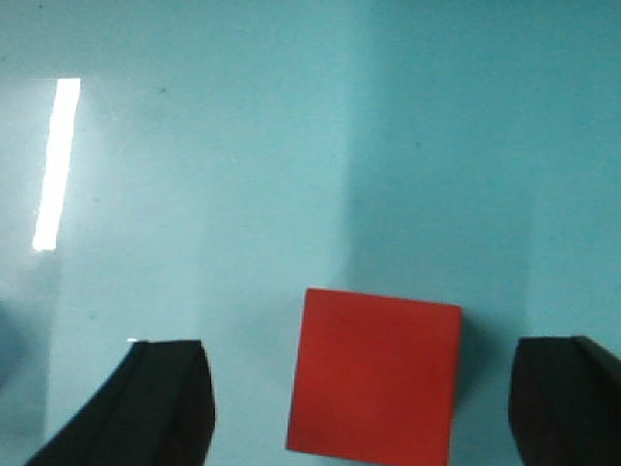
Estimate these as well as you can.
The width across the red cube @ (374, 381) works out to 0.035 meters.
